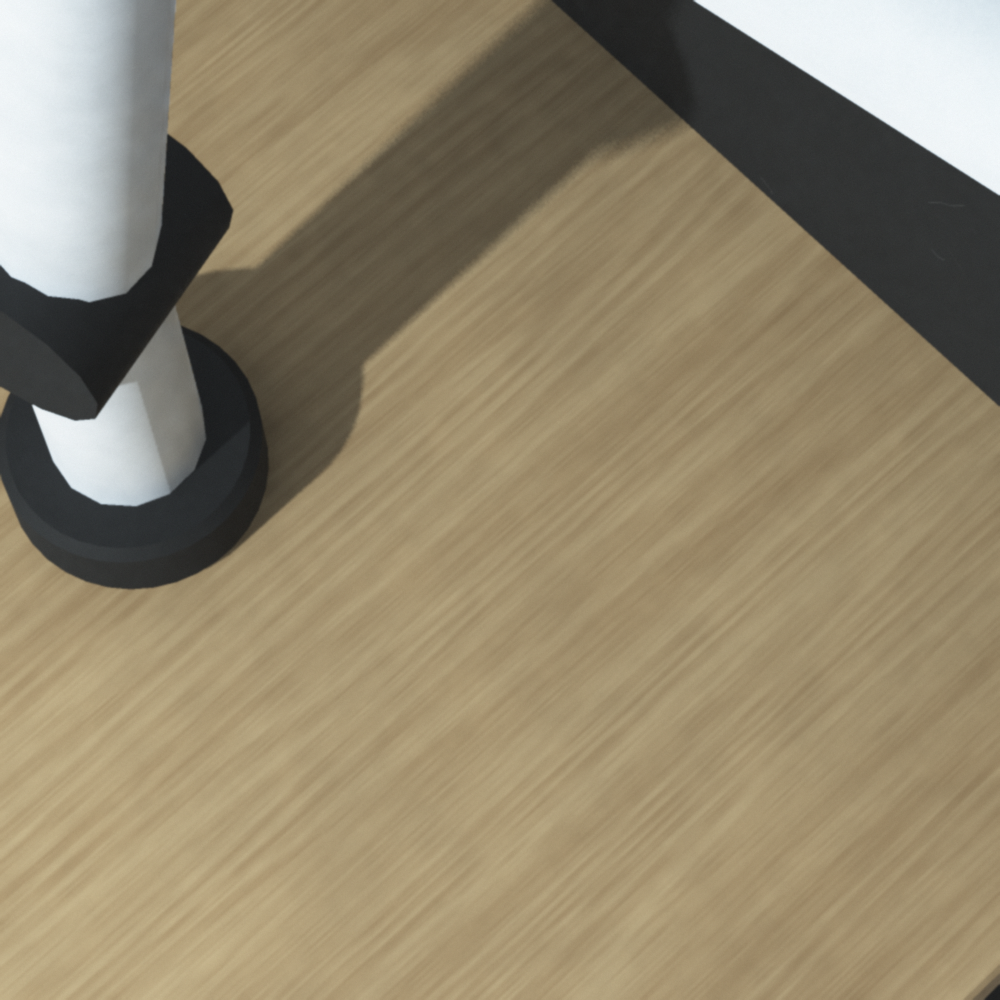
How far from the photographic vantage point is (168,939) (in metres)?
1.207

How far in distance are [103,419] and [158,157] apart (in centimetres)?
17.7

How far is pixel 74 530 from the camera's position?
1.230m

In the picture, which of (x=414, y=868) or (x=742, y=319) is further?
(x=742, y=319)

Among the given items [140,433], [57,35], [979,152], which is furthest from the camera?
[140,433]

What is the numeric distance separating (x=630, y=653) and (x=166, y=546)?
0.173 m

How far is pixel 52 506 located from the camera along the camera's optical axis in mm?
1233

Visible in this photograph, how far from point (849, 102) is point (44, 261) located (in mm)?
312

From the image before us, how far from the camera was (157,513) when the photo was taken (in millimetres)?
1231

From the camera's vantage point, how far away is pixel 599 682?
123.9 centimetres

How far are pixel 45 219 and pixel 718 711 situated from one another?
0.350 meters

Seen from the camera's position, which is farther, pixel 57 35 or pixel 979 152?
pixel 57 35

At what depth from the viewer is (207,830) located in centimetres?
122.2

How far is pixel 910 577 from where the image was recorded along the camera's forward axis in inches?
49.27

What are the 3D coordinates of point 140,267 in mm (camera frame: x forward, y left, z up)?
(1074, 113, 73)

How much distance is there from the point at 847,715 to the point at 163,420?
10.57 inches

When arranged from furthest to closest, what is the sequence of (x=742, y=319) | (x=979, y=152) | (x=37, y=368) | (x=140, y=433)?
(x=742, y=319) > (x=140, y=433) > (x=37, y=368) > (x=979, y=152)

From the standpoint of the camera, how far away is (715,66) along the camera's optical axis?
1266mm

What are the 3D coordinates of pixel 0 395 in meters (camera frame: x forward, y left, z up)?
(1.289, 0.189, 0.040)

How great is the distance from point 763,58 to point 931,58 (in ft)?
1.877

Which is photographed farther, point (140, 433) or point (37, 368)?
point (140, 433)

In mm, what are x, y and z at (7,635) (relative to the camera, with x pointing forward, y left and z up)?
(1252, 181, -50)

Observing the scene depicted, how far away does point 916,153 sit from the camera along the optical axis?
118.1 cm
